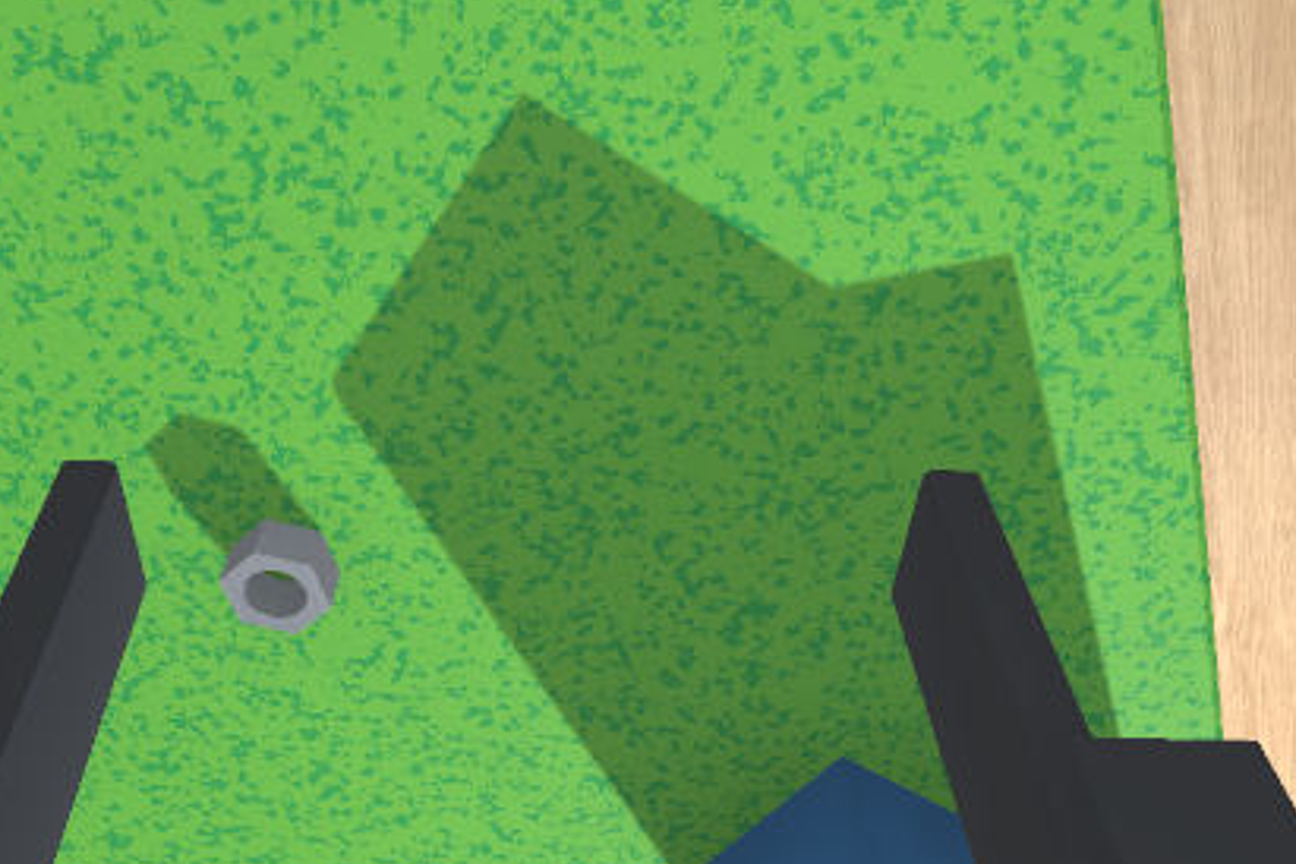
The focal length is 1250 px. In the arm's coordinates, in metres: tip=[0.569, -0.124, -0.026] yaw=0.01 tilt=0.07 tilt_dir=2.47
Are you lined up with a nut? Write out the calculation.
Nut: at (279, 594)
Spot straight below the gripper: (542, 273)
Error right in the image ≈ -0.052 m
Error up in the image ≈ -0.073 m
Image right, in the arm's axes = (cos(yaw), sin(yaw)) = (cos(0.01), sin(0.01)) = (1.000, 0.010)
Image up, in the arm's axes = (-sin(yaw), cos(yaw)) = (-0.010, 1.000)
Move = error right × image right + error up × image up = -0.052 × (1.000, 0.010) + (-0.073) × (-0.010, 1.000) = (-0.051, -0.074) m
Target = tip + move = (0.569, -0.124) + (-0.051, -0.074) = (0.518, -0.198) m
Distance to move = √((-0.051)² + (-0.074)²) = 0.090 m
Lined up (within 0.02 m)? 0.090 ≥ 0.02, so no
